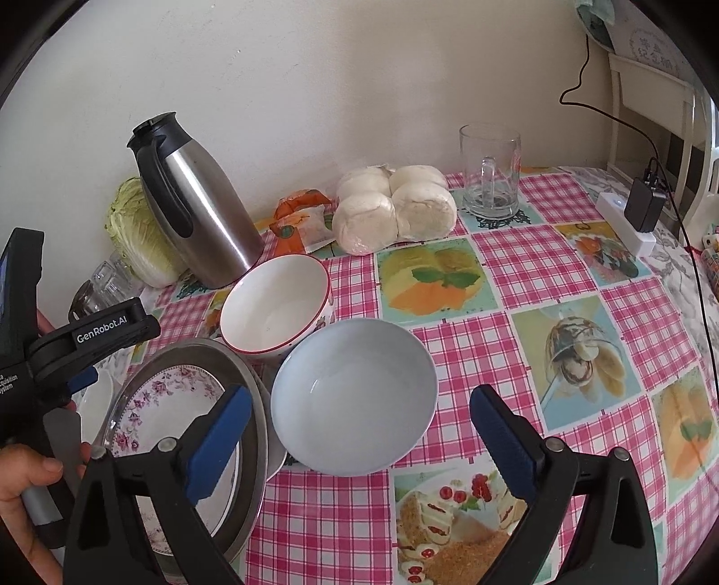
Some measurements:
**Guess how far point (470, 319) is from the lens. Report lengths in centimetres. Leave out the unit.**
24.3

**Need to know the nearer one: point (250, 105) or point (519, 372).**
point (519, 372)

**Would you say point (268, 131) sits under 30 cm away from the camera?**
no

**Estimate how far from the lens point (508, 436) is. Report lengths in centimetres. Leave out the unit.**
7.4

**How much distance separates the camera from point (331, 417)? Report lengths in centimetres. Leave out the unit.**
19.4

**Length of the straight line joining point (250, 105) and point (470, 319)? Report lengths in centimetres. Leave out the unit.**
46.9

